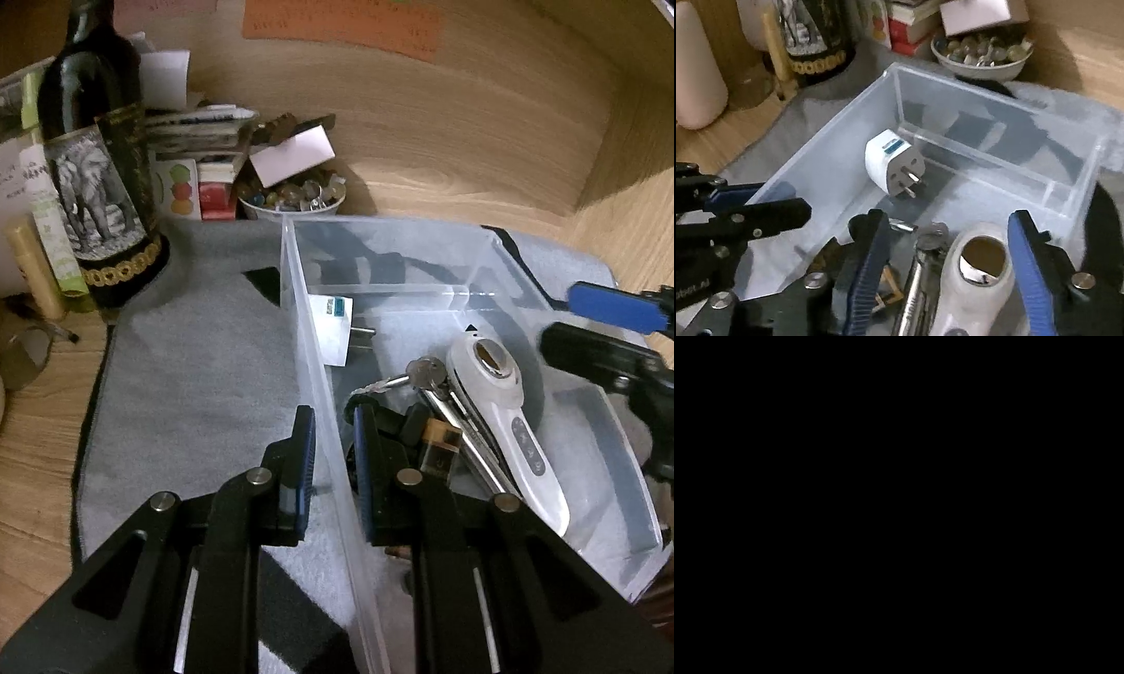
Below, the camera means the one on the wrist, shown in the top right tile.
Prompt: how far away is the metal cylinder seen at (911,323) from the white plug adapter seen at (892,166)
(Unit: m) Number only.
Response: 0.11

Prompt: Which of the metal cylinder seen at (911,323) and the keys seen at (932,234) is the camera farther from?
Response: keys

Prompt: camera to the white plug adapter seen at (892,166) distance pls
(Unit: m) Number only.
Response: 0.22

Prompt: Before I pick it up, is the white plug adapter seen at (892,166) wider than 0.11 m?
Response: No

